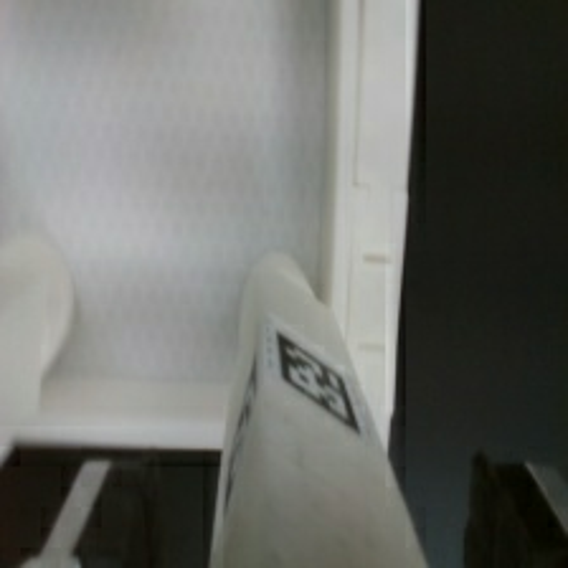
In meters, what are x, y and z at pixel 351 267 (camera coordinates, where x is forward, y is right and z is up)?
(0.157, 0.025, 0.003)

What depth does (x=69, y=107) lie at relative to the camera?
164 mm

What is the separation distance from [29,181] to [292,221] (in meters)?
0.11

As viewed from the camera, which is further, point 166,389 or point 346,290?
point 166,389

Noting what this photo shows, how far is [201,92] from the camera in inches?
6.65

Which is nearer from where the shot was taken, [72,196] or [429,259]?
[72,196]

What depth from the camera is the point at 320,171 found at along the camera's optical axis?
0.571 ft

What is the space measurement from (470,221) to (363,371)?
0.07m

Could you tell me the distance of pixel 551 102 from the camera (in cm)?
18.8

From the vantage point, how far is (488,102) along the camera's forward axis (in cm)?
18.4

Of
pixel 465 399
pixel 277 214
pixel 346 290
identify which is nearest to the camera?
pixel 346 290

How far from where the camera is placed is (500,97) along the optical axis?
0.18 m

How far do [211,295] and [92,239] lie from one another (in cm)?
5.1

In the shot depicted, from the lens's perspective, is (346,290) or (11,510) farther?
(11,510)

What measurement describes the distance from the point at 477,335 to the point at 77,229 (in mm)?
186

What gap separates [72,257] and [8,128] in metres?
0.04

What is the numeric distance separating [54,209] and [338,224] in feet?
0.39

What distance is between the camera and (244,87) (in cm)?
17.0

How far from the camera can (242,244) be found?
0.18 meters

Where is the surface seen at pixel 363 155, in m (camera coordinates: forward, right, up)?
(0.153, 0.029, 0.027)

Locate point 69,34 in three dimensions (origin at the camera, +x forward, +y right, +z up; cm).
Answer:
(16.1, -8.7, 5.5)

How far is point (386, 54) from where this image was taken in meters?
0.15

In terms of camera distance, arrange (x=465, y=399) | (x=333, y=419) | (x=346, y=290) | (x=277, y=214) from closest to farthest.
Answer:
(x=333, y=419) < (x=346, y=290) < (x=277, y=214) < (x=465, y=399)
